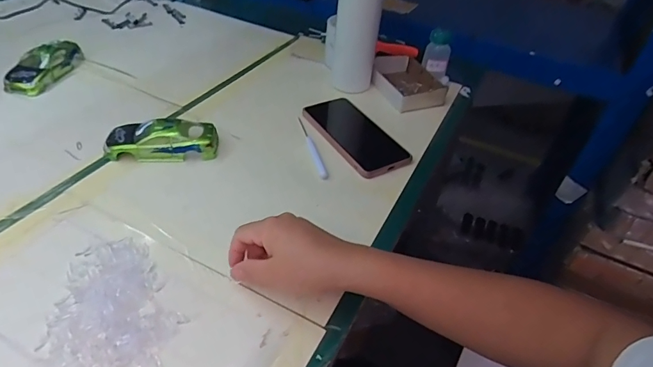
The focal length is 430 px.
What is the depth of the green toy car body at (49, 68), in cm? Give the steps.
Edges: (7, 92), (74, 42)
True size across the line of sight: about 12.4 cm
Size in pixels = sqrt((74 - 7)^2 + (92 - 42)^2) = 84 px
Depth = focal length * true size / size in pixels = 430 * 12.4 / 84 = 63.5 cm
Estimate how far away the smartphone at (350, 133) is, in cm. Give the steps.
Edges: (313, 104), (390, 170)
True size across the line of sight: about 13.9 cm
Size in pixels = sqrt((390 - 313)^2 + (170 - 104)^2) = 101 px
Depth = focal length * true size / size in pixels = 430 * 13.9 / 101 = 59.2 cm
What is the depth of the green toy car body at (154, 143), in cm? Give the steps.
Edges: (105, 140), (218, 140)
True size across the line of sight: about 13.8 cm
Size in pixels = 218 - 105 = 113 px
Depth = focal length * true size / size in pixels = 430 * 13.8 / 113 = 52.5 cm
